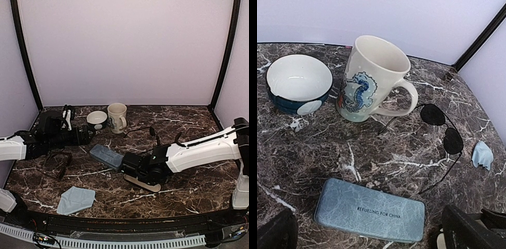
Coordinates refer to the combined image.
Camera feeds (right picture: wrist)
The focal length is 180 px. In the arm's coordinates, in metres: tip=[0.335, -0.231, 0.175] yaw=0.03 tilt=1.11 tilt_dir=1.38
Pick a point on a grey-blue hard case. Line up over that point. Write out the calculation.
Grey-blue hard case: at (370, 210)
Going straight down, the gripper lands at: (326, 229)
Error right in the image ~ 0.056 m
Error up in the image ~ 0.027 m
Image right, in the arm's axes = (cos(yaw), sin(yaw)) = (cos(0.03), sin(0.03)) = (1.000, 0.030)
Image up, in the arm's axes = (-sin(yaw), cos(yaw)) = (-0.030, 1.000)
Move = error right * image right + error up * image up = 0.056 * (1.000, 0.030) + 0.027 * (-0.030, 1.000) = (0.055, 0.029) m
Goal = tip + move = (0.335, -0.231) + (0.055, 0.029) = (0.390, -0.202) m
Length of the move = sqrt(0.055**2 + 0.029**2) = 0.062 m
Lined up to begin with (within 0.02 m)? 0.062 >= 0.02, so no
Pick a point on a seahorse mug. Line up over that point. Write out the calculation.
Seahorse mug: at (371, 77)
Going straight down, the gripper lands at: (326, 229)
Error right in the image ~ 0.024 m
Error up in the image ~ 0.183 m
Image right, in the arm's axes = (cos(yaw), sin(yaw)) = (cos(0.03), sin(0.03)) = (1.000, 0.030)
Image up, in the arm's axes = (-sin(yaw), cos(yaw)) = (-0.030, 1.000)
Move = error right * image right + error up * image up = 0.024 * (1.000, 0.030) + 0.183 * (-0.030, 1.000) = (0.019, 0.184) m
Goal = tip + move = (0.335, -0.231) + (0.019, 0.184) = (0.354, -0.047) m
Length of the move = sqrt(0.019**2 + 0.184**2) = 0.185 m
Lined up to begin with (within 0.02 m)? 0.185 >= 0.02, so no
